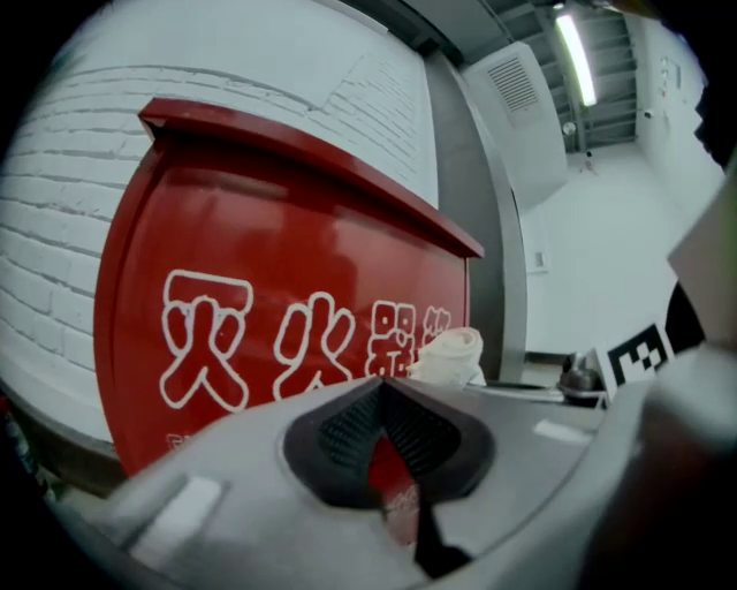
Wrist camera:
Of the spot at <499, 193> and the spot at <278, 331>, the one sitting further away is the spot at <499, 193>.
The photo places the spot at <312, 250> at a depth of 0.098 metres.
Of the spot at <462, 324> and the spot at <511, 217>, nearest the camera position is the spot at <462, 324>.
